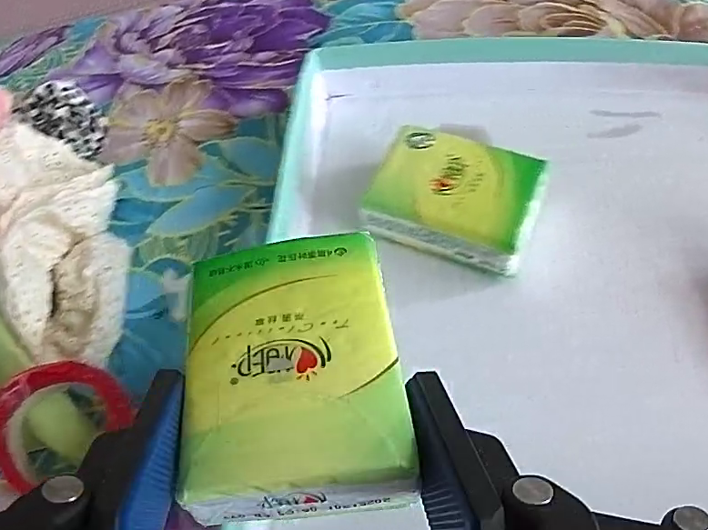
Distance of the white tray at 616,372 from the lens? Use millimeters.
Its depth is about 171 millimeters.
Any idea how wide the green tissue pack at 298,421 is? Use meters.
Looks like 0.045 meters.
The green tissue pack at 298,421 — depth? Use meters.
0.104 meters or so.
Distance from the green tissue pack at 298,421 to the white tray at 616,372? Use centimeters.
They're about 13.3 centimeters apart.
